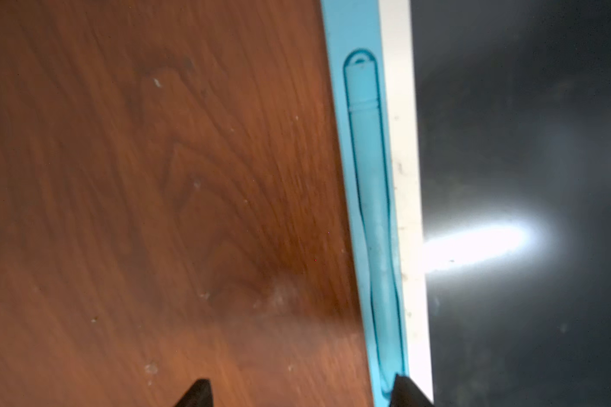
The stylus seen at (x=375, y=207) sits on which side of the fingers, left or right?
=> Right
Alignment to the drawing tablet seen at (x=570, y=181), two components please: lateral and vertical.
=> Right 8.8 cm; up 5.6 cm
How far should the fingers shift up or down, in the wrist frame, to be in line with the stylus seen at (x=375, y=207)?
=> Up 4.7 cm
